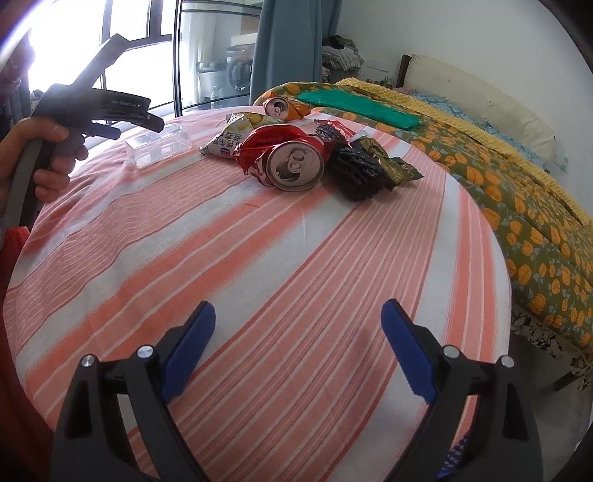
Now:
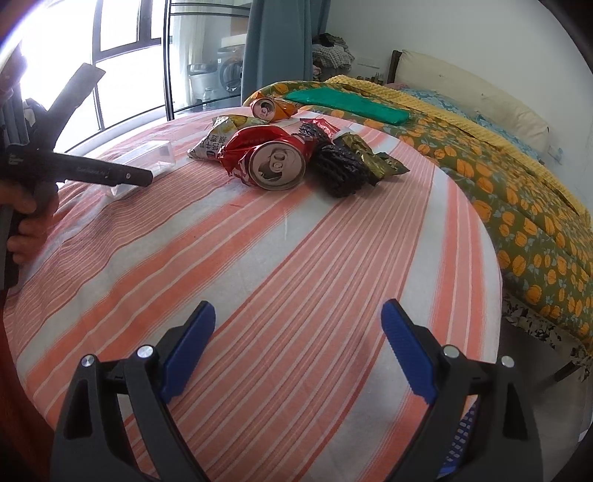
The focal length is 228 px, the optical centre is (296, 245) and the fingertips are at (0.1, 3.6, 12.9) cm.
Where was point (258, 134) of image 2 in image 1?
[275, 133]
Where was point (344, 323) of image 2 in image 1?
[364, 329]
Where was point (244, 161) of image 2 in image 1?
[262, 160]
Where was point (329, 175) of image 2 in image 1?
[348, 178]
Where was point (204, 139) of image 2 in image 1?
[218, 136]
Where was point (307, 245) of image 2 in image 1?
[326, 249]
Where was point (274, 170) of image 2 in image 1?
[291, 170]
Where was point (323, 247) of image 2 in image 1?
[342, 251]
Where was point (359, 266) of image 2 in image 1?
[378, 272]
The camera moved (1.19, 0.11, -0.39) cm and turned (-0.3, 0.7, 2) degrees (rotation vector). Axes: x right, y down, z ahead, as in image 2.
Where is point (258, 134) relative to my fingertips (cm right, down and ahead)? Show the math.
Same point in image 1: (275, 133)
Lens distortion: too large to triangulate
Estimated depth ≈ 20.5 cm
Right of the camera ≈ -3.8 cm
Down from the camera ≈ -11.0 cm
From the fingertips = (right, down, depth) - fingertips = (-3.8, -11.0, 20.5) - (0.1, 3.6, 12.9) = (-3.9, -14.6, 7.6) cm
Would closing now pinch that exact spot? no
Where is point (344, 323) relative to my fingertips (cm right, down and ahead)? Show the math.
Same point in image 1: (364, 329)
Lens distortion: too large to triangulate
Estimated depth ≈ 12.8 cm
Right of the camera ≈ 2.8 cm
Down from the camera ≈ 4.6 cm
From the fingertips = (right, down, depth) - fingertips = (2.8, 4.6, 12.8) - (0.1, 3.6, 12.9) = (2.7, 1.0, -0.1) cm
Would closing now pinch that exact spot? maybe
